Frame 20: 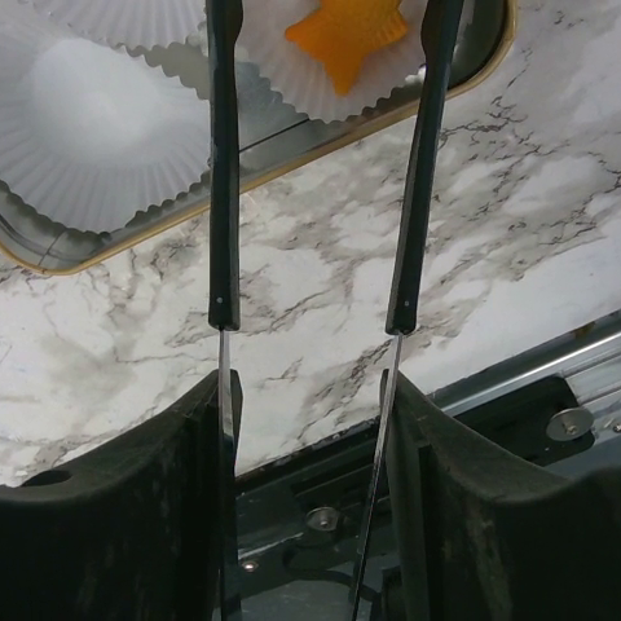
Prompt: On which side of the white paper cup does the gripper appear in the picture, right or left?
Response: right

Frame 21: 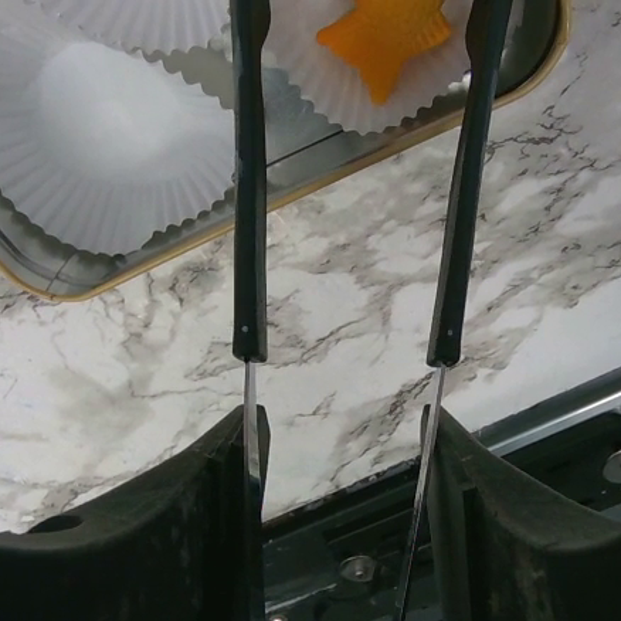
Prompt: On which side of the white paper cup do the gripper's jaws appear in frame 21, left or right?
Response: right

